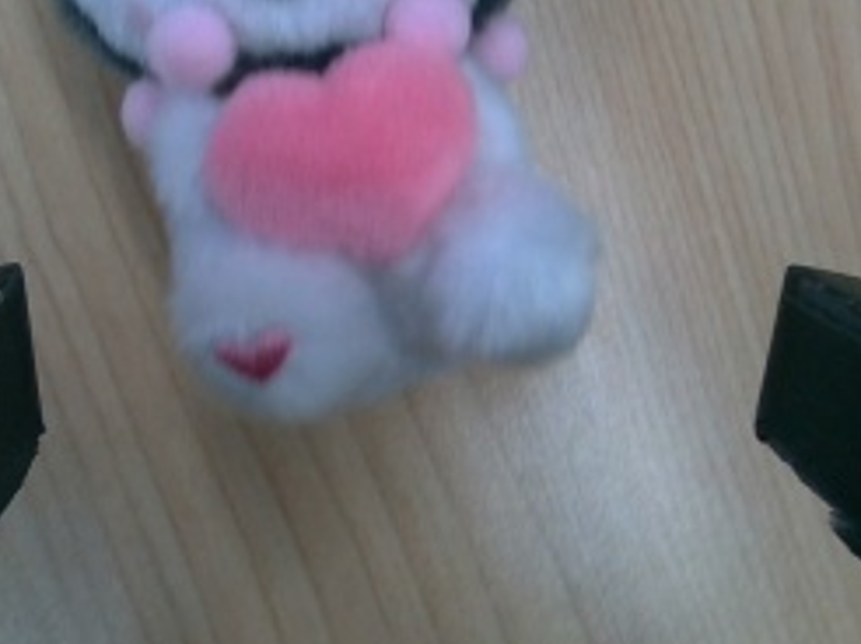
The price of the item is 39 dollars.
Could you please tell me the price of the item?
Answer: 39 dollars
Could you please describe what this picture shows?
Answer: A pale, fluffy plush toy holding a pink heart lies on a light wood-grain surface, with dark gripper fingers at the left and right edges.
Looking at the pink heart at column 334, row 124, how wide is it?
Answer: 0.021 meters
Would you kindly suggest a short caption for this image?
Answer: Soft plush on a wooden surface
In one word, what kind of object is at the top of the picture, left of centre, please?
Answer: Toy
